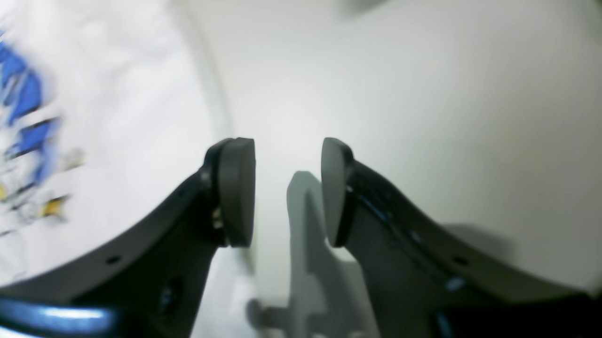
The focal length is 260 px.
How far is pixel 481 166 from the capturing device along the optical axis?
0.137 meters

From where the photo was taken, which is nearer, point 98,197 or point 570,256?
point 570,256

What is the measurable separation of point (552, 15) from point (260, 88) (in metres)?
0.173

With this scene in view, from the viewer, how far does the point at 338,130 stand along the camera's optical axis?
15.4 centimetres

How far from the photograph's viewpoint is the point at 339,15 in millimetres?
163

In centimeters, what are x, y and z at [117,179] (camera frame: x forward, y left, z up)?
(18.5, 13.3, -0.7)

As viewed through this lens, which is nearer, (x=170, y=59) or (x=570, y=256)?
(x=570, y=256)

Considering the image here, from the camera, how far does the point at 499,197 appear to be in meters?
0.133

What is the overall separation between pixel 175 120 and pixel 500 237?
0.682 feet

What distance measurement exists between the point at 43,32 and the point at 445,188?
0.322 meters

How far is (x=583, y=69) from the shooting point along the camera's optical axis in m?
0.134

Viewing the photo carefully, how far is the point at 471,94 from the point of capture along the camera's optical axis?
0.143 metres

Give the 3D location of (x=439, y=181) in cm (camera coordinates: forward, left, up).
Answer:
(14.0, -7.4, -0.7)

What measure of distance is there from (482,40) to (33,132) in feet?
1.068

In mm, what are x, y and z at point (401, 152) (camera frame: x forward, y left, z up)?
(146, -56, 10)

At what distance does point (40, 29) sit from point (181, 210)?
0.851 feet

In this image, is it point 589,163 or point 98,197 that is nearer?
point 589,163

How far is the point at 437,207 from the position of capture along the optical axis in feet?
0.454

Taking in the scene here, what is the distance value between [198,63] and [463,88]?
0.168 metres

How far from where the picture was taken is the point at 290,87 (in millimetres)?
164

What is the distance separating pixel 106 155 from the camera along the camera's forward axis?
0.188 m
